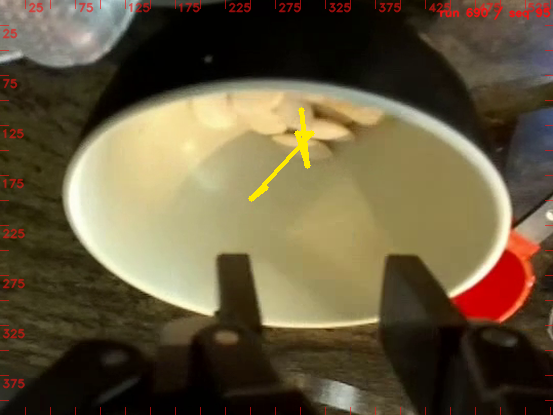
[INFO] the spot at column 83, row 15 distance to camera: 0.136 m
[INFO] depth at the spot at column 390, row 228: 0.232 m
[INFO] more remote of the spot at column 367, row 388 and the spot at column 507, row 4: the spot at column 367, row 388
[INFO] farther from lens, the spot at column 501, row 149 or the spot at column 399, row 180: the spot at column 501, row 149
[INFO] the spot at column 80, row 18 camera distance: 0.137 m
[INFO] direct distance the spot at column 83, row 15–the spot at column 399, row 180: 0.118 m
